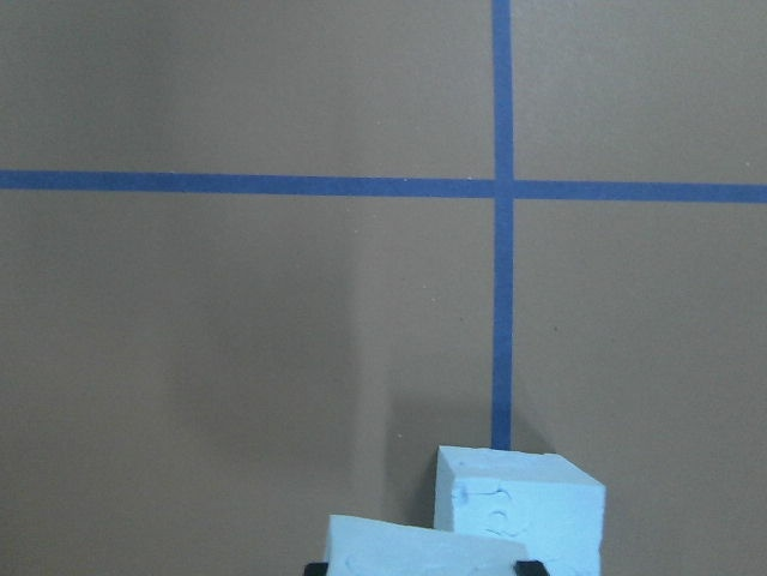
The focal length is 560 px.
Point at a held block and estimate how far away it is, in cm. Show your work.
Location: (422, 547)
Edges: (326, 545), (523, 545)
Span in pixels = 523 - 326 = 197 px
Real span: about 5.9 cm
Distance = focal length * real span / span in pixels = 560 * 5.9 / 197 = 16.8 cm
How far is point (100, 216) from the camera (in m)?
0.286
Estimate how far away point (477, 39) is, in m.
0.294
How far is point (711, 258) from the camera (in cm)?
28.8
